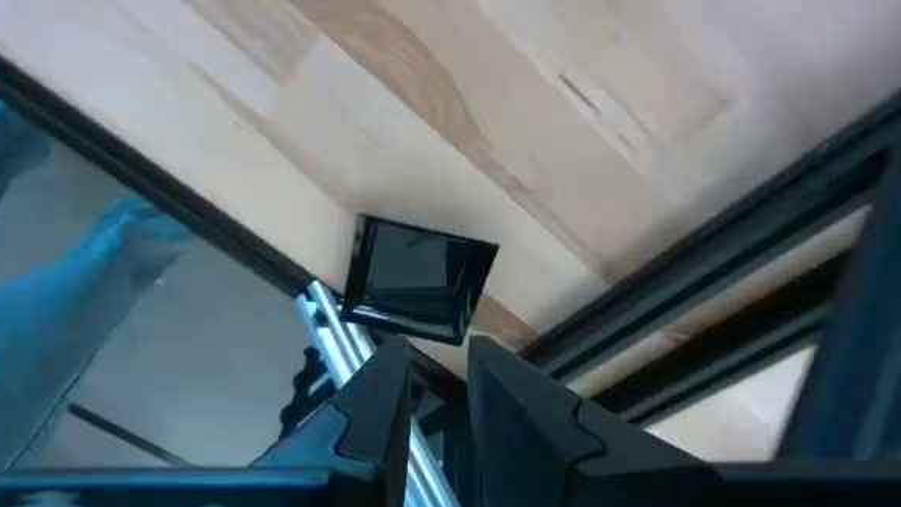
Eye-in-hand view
Straight-line range from the fingertips to the square mini plate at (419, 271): 12.5 cm.
